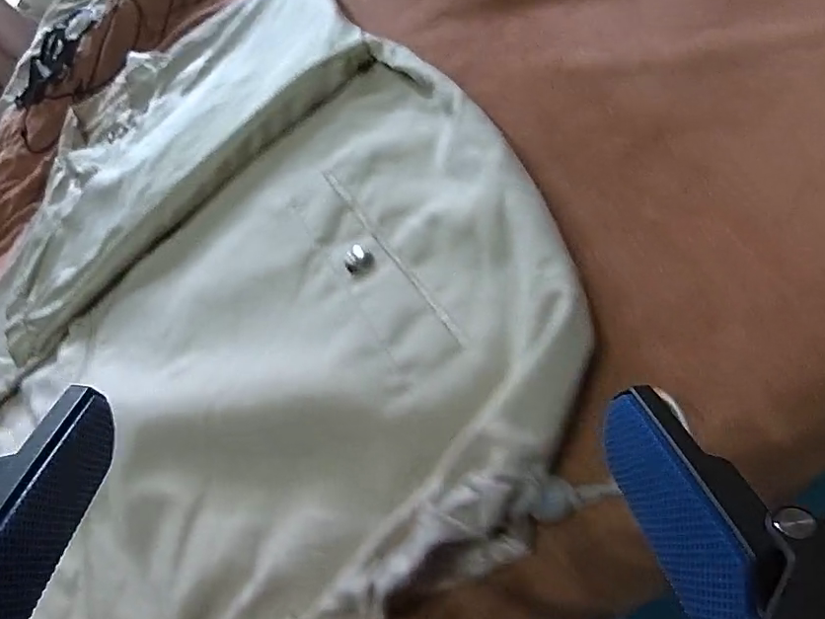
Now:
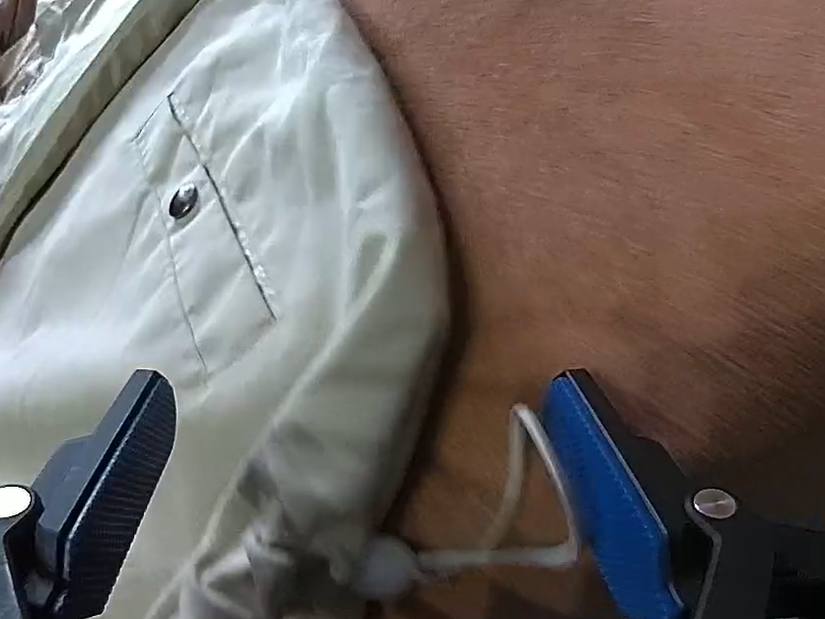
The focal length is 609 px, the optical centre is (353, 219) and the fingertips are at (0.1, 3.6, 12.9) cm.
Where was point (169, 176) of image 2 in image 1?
[335, 239]
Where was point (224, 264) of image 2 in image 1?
[412, 309]
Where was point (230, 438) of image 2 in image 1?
[438, 425]
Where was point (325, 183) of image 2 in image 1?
[501, 256]
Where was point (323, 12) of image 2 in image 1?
[492, 135]
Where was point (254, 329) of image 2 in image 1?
[444, 354]
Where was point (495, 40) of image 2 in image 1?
[612, 170]
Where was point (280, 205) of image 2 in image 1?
[457, 270]
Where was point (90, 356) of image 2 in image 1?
[292, 373]
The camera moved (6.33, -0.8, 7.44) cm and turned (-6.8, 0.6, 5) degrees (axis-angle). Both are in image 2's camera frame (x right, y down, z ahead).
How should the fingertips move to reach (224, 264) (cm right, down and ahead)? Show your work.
In image 1: (412, 309)
Lens distortion: small
With the camera's turn undone = (412, 309) rotated by (6.8, -0.6, -5) degrees = (409, 231)
Parallax in x = 409 - 224 = 185 px
Pixels from centre = 409 - 353 = 56 px
Depth = (focal length × move right - pixels from centre × move ahead) / parallax = (609 × 6.33 - 56 × 7.44) / 185 = (3854.97 - 416.64) / 185 = 3438.33 / 185 = 18.6 cm
Right of the camera = (x - centre x) × depth / focal length = (224 - 353) × 18.6 / 609 = -3.9 cm
Down from the camera = (y - centre y) × depth / focal length = (264 - 219) × 18.6 / 609 = 1.4 cm
From the fingertips = (right, down, depth) - fingertips = (-3.9, 1.4, 18.6) - (0.1, 3.6, 12.9) = (-4.0, -2.2, 5.7) cm
Between the fingers? no
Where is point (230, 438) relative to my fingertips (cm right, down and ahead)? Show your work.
In image 1: (438, 425)
Lens distortion: small
With the camera's turn undone = (438, 425) rotated by (6.8, -0.6, -5) degrees = (443, 340)
Parallax in x = 443 - 230 = 213 px
Pixels from centre = 443 - 353 = 90 px
Depth = (focal length × move right - pixels from centre × move ahead) / parallax = (609 × 6.33 - 90 × 7.44) / 213 = (3854.97 - 669.6) / 213 = 3185.37 / 213 = 15.0 cm
Right of the camera ≈ -3.2 cm
Down from the camera ≈ 5.7 cm
From the fingertips = (right, down, depth) - fingertips = (-3.2, 5.7, 15.0) - (0.1, 3.6, 12.9) = (-3.3, 2.1, 2.1) cm
Between the fingers? no
